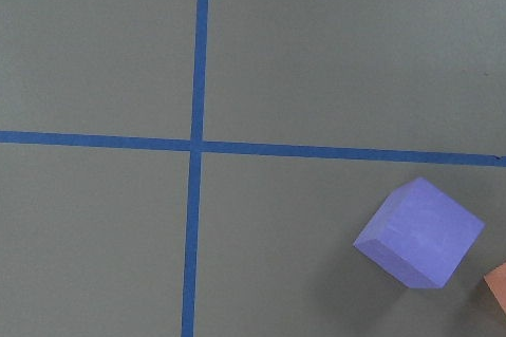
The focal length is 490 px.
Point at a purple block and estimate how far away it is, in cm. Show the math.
Pixel: (420, 235)
Edges: (391, 274), (448, 197)
Apparent size = √((448 - 391)² + (274 - 197)²) = 96 px
True size ≈ 7.5 cm
Depth = focal length · true size / apparent size = 490 · 7.5 / 96 = 38.3 cm
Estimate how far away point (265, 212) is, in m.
0.413
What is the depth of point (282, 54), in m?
0.430
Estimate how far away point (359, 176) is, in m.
0.422
